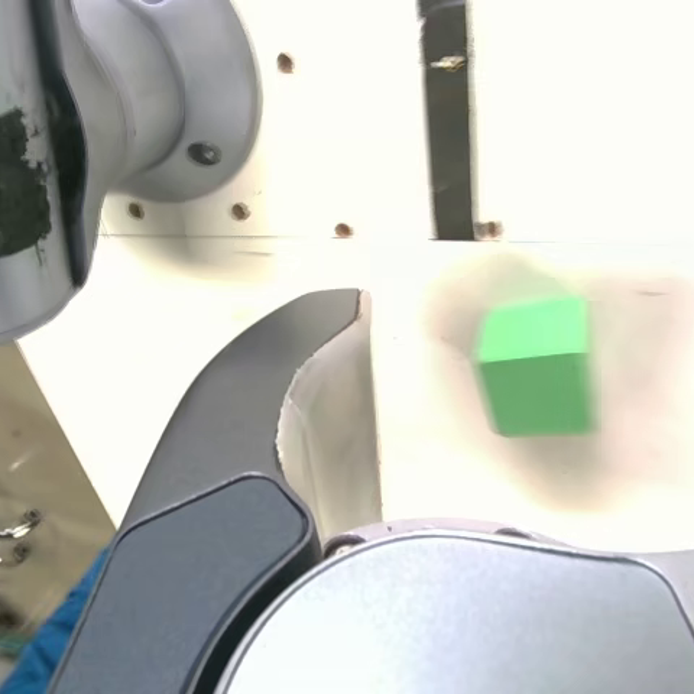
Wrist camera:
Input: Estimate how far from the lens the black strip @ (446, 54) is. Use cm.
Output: Looks like 20 cm.
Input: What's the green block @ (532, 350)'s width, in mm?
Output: I'd put it at 40 mm.
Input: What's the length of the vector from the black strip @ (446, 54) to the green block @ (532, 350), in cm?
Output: ~11 cm
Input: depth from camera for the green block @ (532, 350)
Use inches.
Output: Around 9 in.
